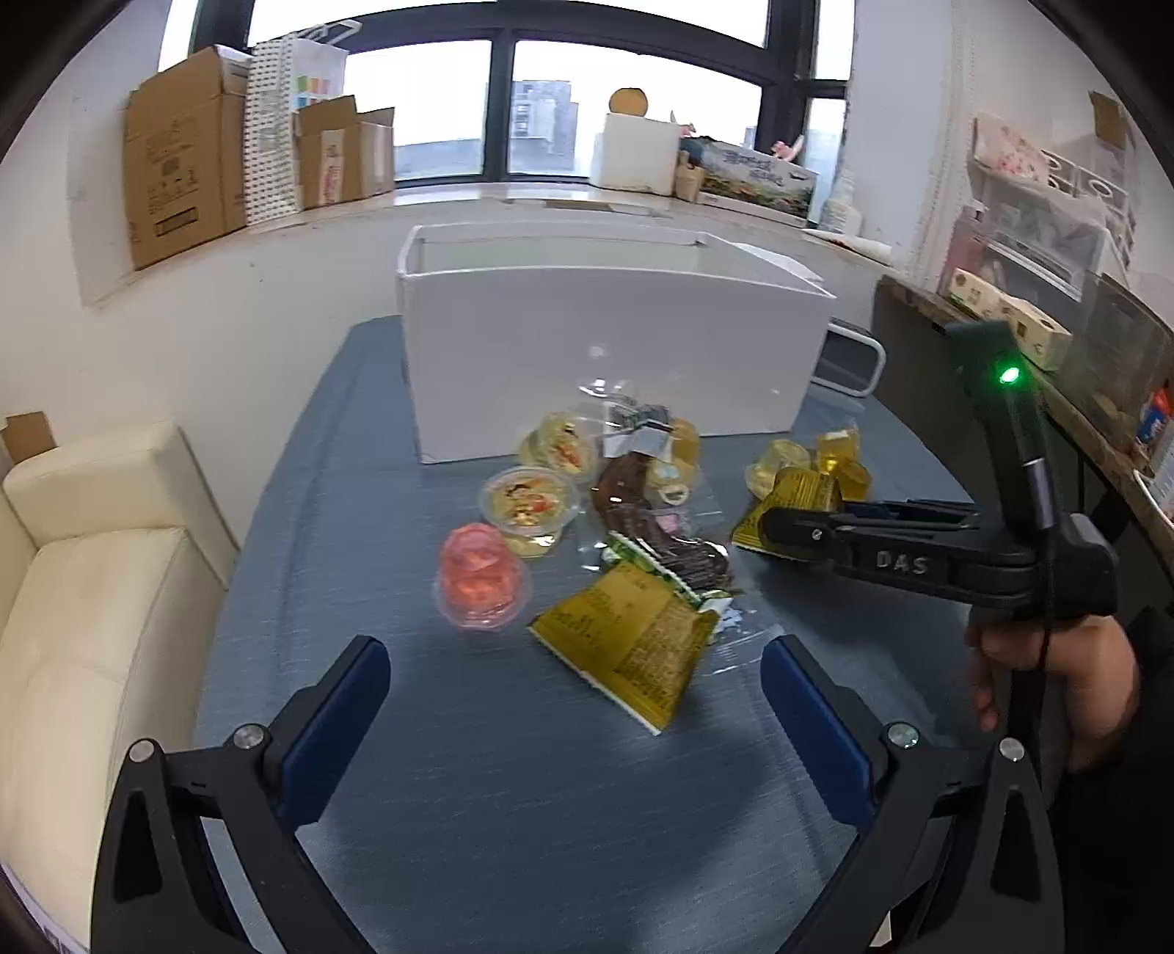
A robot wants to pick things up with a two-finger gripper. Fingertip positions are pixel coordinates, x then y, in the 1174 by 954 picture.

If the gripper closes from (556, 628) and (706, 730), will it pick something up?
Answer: No

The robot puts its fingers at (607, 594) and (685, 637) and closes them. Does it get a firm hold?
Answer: No

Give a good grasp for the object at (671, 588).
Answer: [[572, 579], [722, 678]]

